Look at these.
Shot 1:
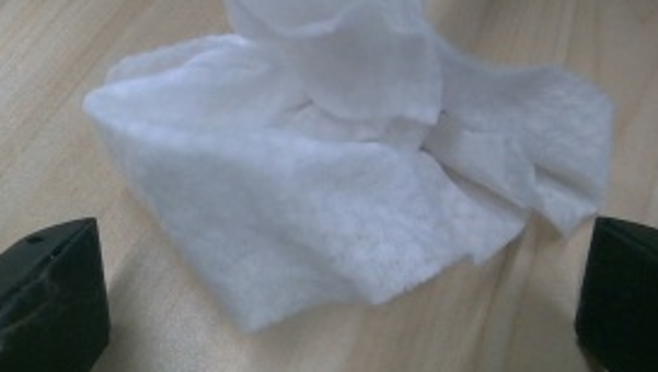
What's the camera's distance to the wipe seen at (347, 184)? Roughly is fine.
9 centimetres
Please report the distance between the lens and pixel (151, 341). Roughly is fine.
9 centimetres
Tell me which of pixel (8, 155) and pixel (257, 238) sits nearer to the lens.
pixel (257, 238)
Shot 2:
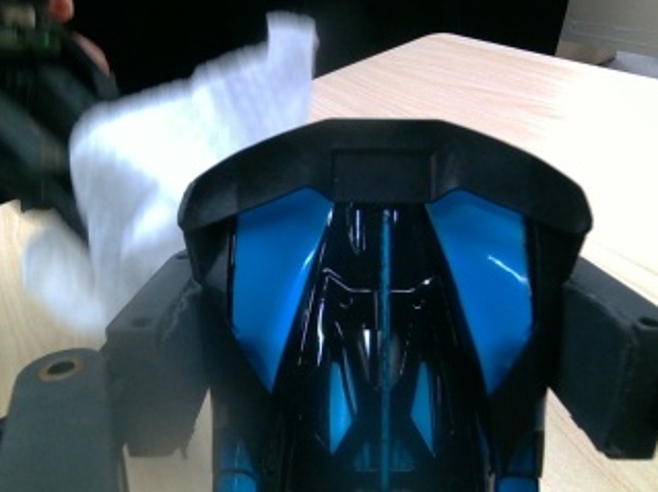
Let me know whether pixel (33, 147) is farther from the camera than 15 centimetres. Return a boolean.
false
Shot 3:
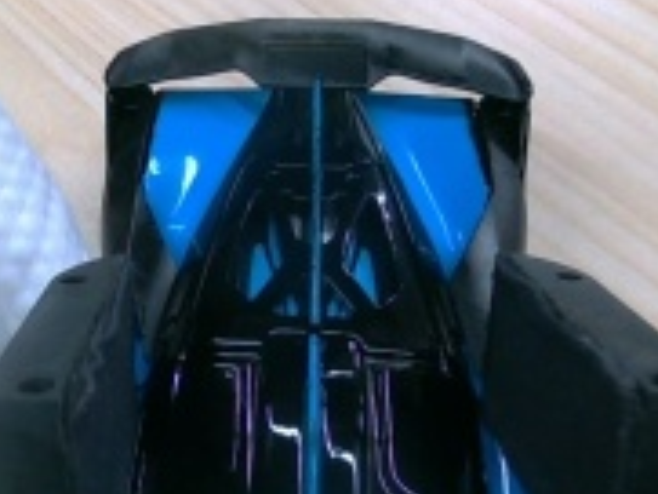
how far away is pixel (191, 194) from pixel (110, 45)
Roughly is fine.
9 centimetres
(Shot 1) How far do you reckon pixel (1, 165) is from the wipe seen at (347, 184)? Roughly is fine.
8 centimetres
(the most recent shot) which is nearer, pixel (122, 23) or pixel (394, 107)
pixel (394, 107)
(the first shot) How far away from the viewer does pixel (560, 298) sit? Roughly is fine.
11 centimetres
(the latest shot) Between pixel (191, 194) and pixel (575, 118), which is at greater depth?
pixel (575, 118)
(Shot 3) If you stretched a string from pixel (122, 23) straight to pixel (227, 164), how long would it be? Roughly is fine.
9 centimetres
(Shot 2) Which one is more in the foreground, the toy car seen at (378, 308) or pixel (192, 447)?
the toy car seen at (378, 308)
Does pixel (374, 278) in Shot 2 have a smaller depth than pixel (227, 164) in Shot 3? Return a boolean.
true
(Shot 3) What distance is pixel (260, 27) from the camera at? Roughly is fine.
12 centimetres
